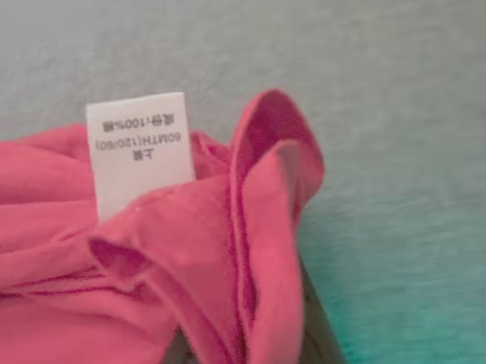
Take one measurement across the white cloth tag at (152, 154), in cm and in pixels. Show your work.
Physical span ≈ 2.6 cm
Edge pixels: (90, 163), (190, 149)
Apparent span = √((190 − 90)² + (163 − 149)²) = 101 px
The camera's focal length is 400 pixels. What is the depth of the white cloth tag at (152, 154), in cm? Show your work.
Depth = focal length × physical span ÷ apparent span = 400 × 2.6 ÷ 101 = 10.3 cm
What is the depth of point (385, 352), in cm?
10.2
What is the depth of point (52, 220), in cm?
12.5
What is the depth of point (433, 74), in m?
0.139
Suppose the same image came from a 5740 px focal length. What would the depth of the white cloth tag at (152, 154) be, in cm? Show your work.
Depth = focal length × physical span ÷ apparent span = 5740 × 2.6 ÷ 101 = 147.8 cm
